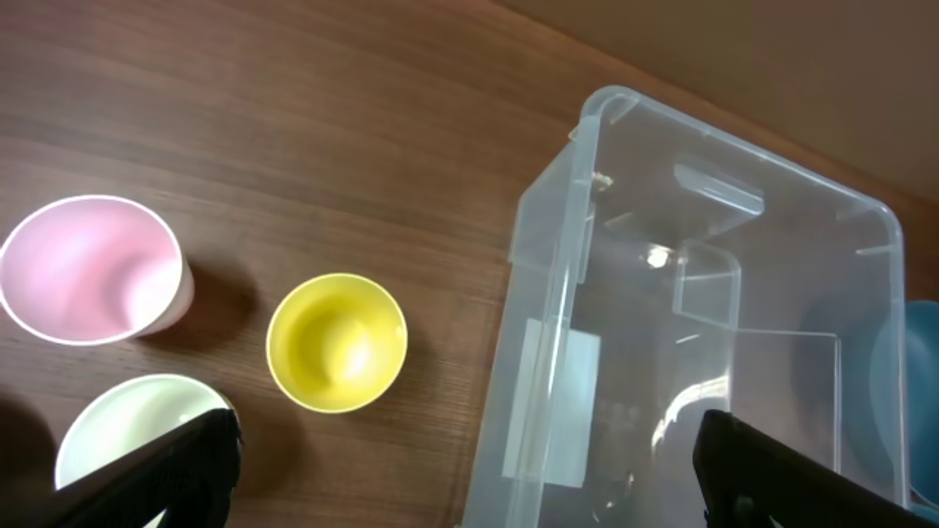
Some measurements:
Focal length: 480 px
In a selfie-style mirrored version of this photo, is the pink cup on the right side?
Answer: yes
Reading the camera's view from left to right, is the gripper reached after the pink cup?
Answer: yes
